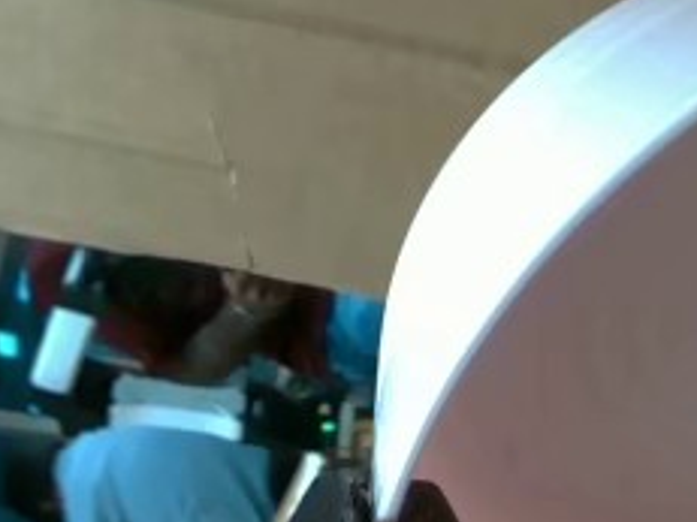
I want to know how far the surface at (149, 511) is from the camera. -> 238.0 centimetres
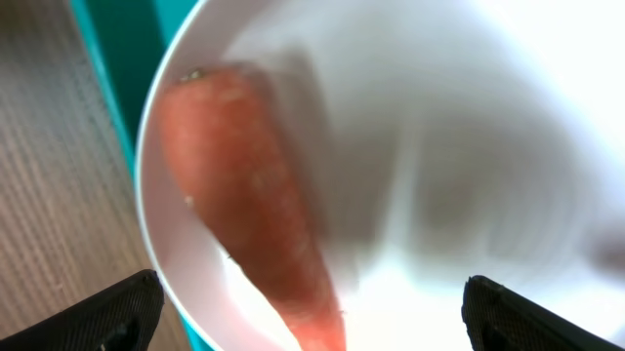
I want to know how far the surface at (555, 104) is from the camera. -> 8.9 centimetres
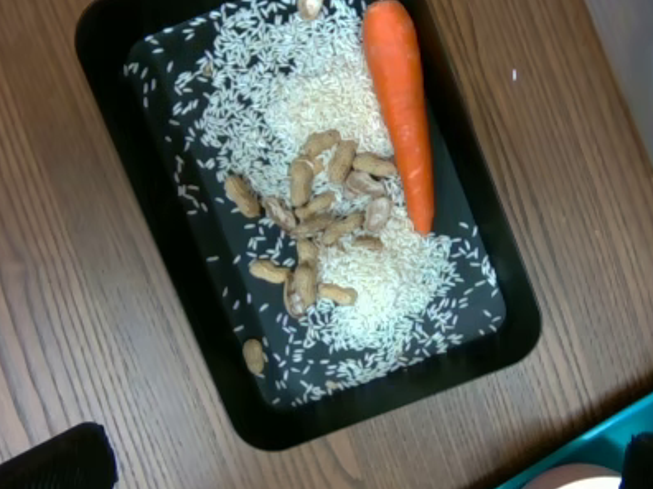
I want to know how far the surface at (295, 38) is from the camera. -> 33.0 centimetres
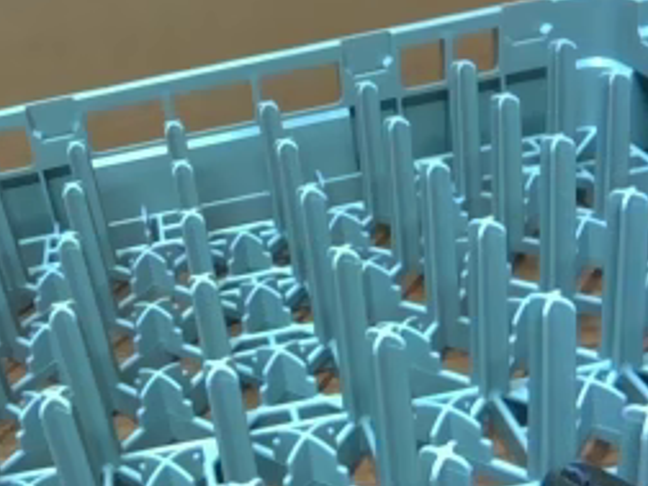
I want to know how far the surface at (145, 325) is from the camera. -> 40.0 centimetres
